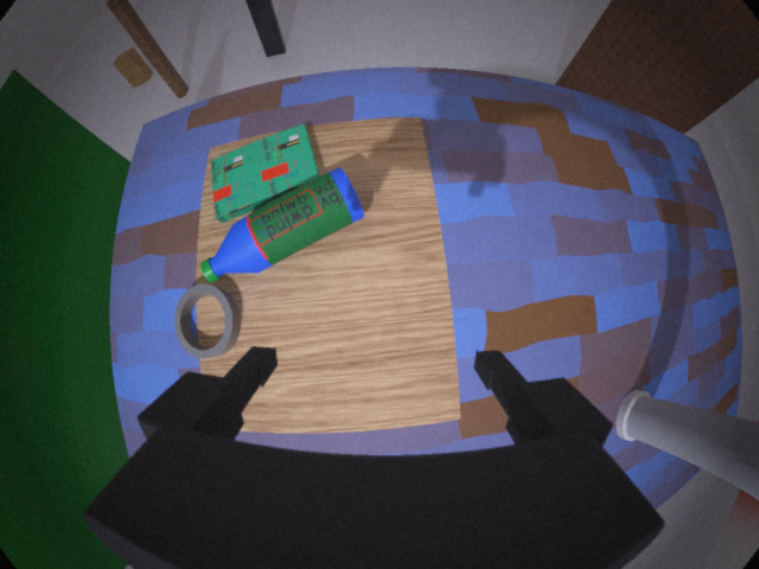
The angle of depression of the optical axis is 82°.
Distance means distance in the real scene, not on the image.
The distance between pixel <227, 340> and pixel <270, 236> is 14.4 centimeters.
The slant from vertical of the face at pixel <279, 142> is 90°.
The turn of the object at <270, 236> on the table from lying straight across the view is 28°.
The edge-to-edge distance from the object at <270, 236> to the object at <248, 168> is 1.3 centimeters.
